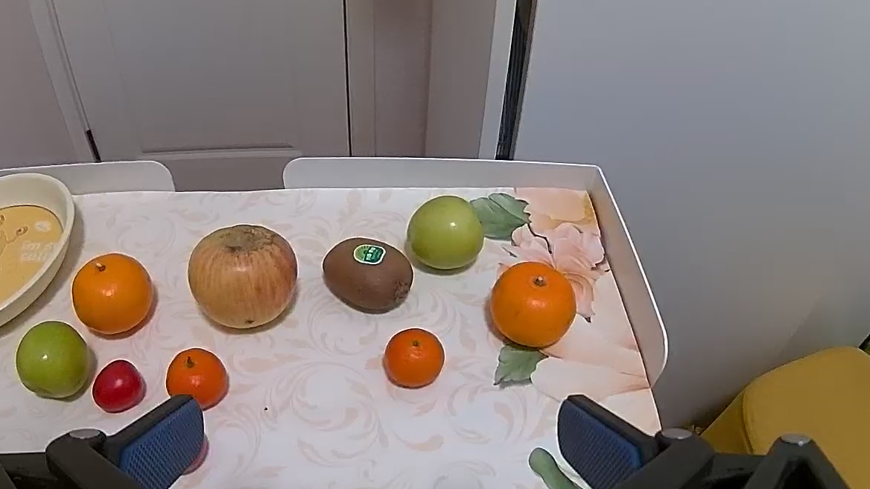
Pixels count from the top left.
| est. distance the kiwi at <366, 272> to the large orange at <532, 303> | 112 mm. |
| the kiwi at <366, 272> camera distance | 376 mm. |
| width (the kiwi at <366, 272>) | 64 mm. |
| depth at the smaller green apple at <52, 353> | 317 mm. |
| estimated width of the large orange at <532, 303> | 58 mm. |
